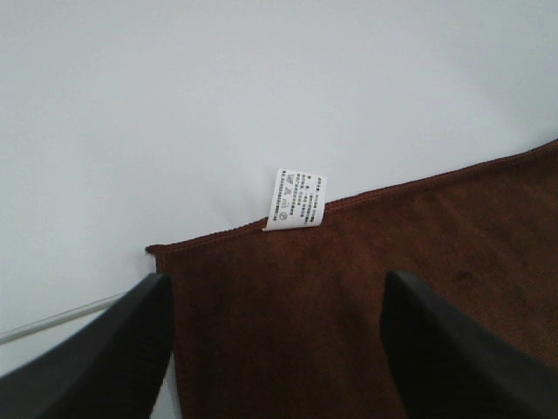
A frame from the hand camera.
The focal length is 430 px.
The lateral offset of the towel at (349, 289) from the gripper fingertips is 3.4 centimetres to the right.
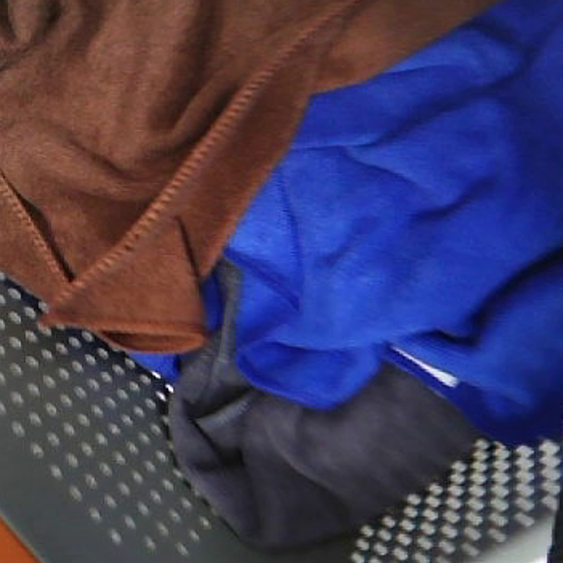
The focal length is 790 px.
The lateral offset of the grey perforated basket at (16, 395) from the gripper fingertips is 8.0 centimetres to the left.
